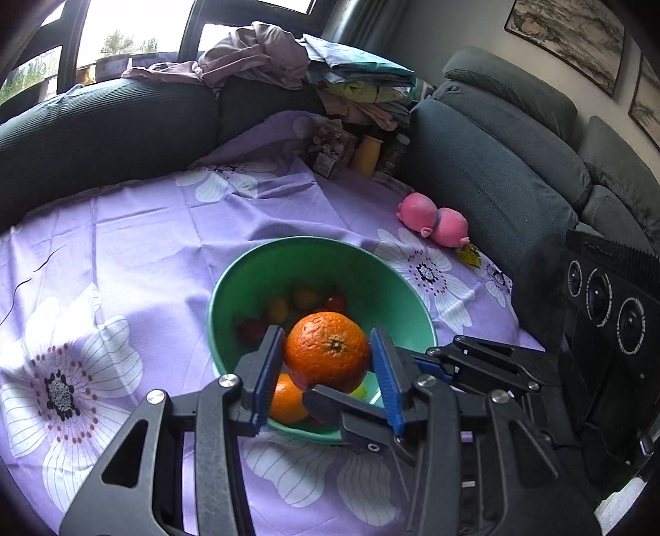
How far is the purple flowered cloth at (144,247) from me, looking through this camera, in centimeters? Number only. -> 27.2
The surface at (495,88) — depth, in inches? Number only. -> 23.2
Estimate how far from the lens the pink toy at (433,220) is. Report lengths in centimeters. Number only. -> 51.8
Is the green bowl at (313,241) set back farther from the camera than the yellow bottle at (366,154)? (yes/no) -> No
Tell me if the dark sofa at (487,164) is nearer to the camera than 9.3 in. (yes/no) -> No
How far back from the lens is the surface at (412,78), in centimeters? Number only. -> 51.2
